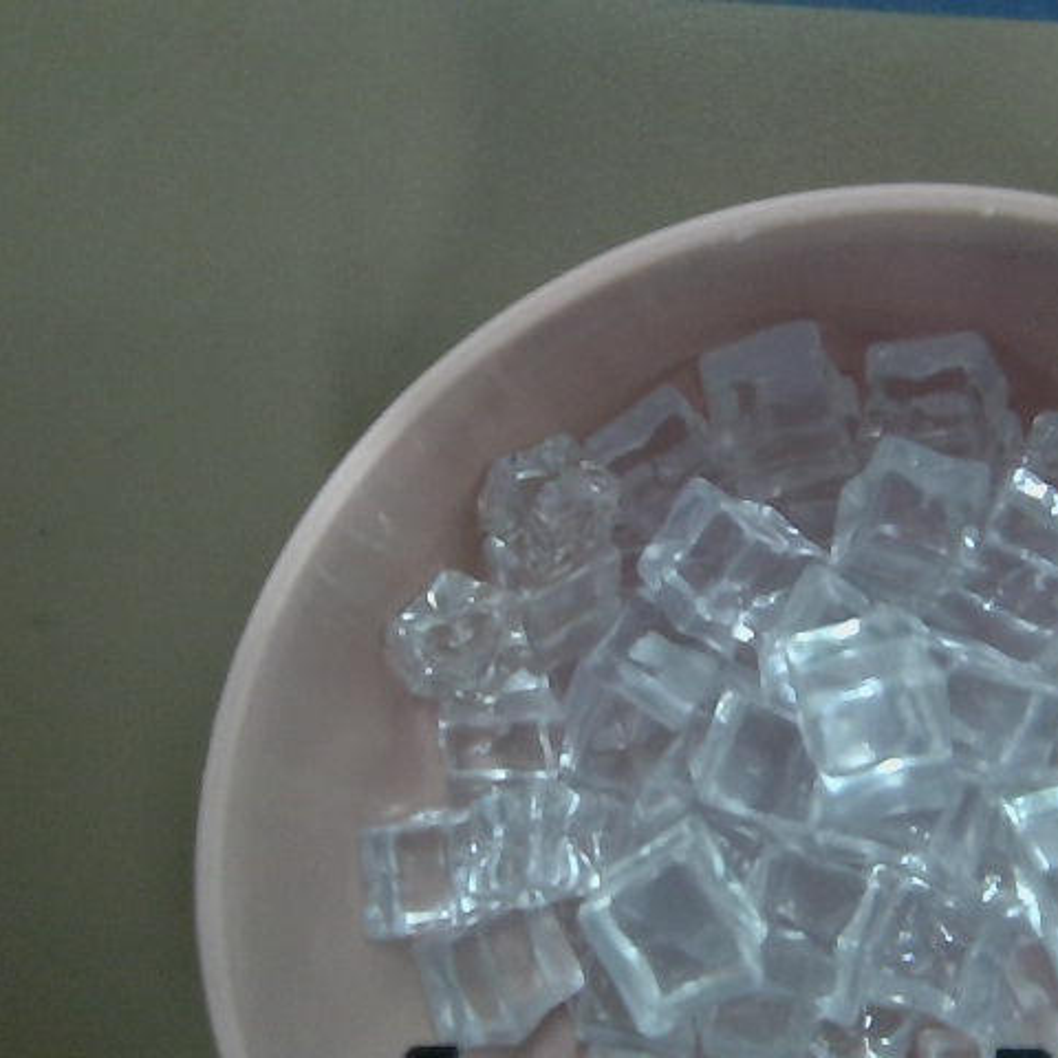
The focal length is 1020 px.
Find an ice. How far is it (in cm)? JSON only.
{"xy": [497, 975], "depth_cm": 19.1}
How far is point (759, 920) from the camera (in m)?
0.182
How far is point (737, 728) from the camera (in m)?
0.181
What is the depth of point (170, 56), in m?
0.228
